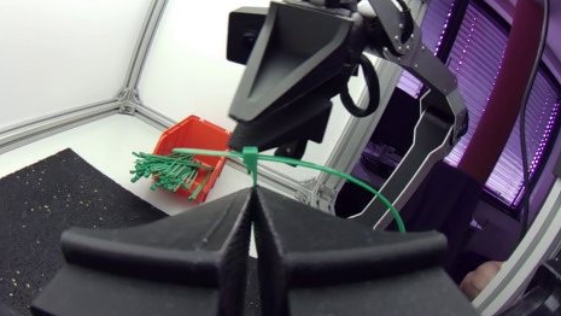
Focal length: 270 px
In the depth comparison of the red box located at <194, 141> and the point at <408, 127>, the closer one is the red box located at <194, 141>.
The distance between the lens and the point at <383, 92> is 29.4 inches.
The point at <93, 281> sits 1.4 inches from the camera.
